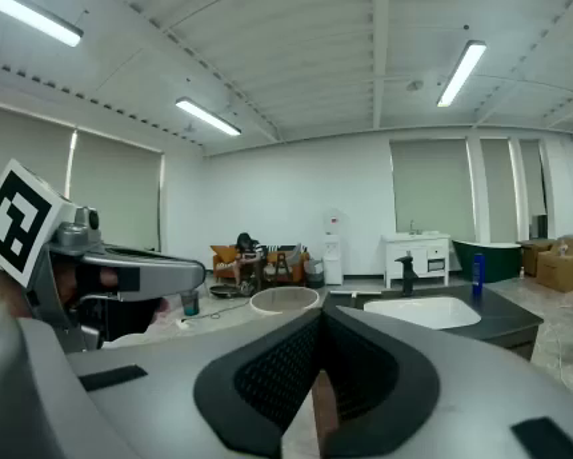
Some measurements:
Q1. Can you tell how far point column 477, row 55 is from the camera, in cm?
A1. 83.8 centimeters

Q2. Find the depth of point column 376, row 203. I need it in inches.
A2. 124.9 inches

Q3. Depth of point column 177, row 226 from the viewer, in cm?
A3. 390.6 centimeters

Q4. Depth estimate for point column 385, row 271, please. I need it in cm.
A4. 293.8 centimeters

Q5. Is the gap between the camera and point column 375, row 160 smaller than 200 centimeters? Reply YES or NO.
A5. NO

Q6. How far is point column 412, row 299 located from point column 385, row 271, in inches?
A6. 95.4 inches

